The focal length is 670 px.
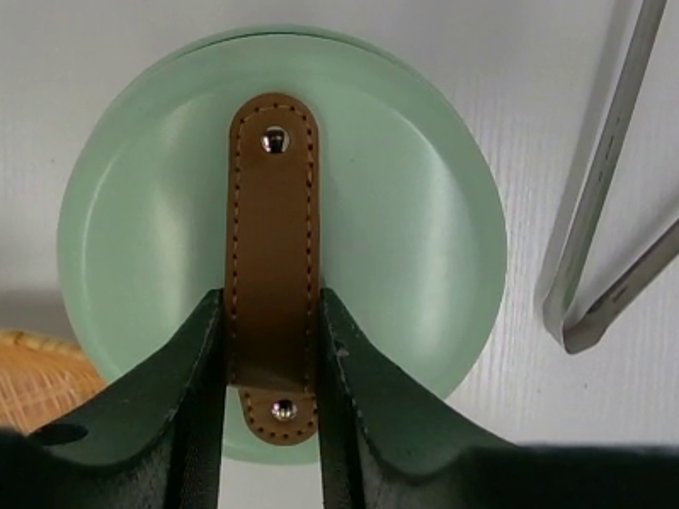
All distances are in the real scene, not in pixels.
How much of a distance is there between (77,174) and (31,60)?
7.68 inches

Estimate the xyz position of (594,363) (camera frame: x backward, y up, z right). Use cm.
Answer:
(-35.5, -5.5, 13.0)

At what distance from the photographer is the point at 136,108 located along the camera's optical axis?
0.473ft

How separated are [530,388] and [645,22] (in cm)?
18.8

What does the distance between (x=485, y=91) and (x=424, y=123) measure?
0.186m

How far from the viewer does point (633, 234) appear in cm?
34.0

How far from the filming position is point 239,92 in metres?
0.143

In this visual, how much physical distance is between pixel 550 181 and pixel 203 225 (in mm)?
227

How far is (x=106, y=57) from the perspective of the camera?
0.307m

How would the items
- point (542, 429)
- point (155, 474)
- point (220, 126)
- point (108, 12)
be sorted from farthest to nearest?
1. point (542, 429)
2. point (108, 12)
3. point (220, 126)
4. point (155, 474)

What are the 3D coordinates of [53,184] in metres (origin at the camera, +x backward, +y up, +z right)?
(-0.320, 0.035, -0.142)

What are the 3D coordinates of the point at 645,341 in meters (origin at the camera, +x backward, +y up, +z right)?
(-0.353, -0.043, 0.155)

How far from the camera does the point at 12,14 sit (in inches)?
11.82

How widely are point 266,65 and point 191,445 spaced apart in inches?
3.32

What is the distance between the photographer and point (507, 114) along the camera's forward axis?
32.4cm

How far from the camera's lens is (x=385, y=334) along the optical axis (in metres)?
0.164

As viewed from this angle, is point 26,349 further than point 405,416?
Yes

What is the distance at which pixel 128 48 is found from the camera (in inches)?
12.08

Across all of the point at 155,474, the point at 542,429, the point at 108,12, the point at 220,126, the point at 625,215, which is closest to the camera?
the point at 155,474

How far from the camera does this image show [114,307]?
0.511 feet

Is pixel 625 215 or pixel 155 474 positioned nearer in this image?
pixel 155 474

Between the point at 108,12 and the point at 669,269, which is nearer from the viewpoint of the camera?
the point at 108,12

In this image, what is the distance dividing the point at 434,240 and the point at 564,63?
0.204 meters
